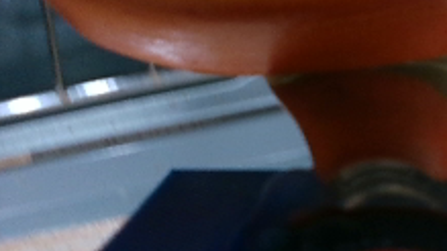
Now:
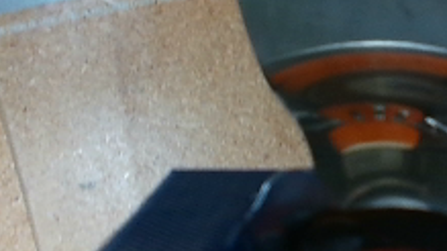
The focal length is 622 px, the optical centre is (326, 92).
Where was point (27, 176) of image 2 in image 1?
out of view
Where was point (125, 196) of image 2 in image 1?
out of view
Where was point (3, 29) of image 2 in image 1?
out of view
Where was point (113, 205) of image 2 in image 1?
out of view
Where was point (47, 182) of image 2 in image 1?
out of view
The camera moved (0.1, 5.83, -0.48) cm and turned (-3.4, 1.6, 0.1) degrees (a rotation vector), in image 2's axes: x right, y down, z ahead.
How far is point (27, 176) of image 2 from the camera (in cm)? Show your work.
In image 1: out of view, so can't triangulate
Depth by eye ≈ 25.6 cm
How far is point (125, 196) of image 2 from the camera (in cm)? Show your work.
In image 1: out of view, so can't triangulate
Depth by eye ≈ 25.6 cm
